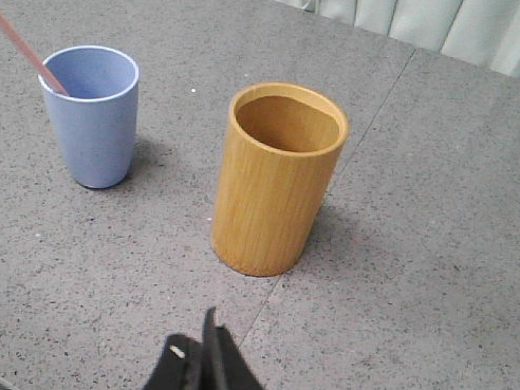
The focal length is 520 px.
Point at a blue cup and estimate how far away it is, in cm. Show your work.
Pixel: (93, 119)
Endpoints: (88, 45), (88, 186)
Size in pixels = 186 - 45 = 141 px
Real size ~ 11.9 cm
Distance = focal length * real size / size in pixels = 520 * 11.9 / 141 = 43.9 cm
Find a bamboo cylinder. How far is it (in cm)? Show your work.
Pixel: (285, 131)
Endpoints: (232, 267), (301, 87)
Size in pixels = sqrt((301 - 232)**2 + (267 - 87)**2) = 193 px
Real size ~ 14.8 cm
Distance = focal length * real size / size in pixels = 520 * 14.8 / 193 = 39.9 cm
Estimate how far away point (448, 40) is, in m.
0.676
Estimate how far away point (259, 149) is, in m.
0.330
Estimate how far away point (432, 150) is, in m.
0.553
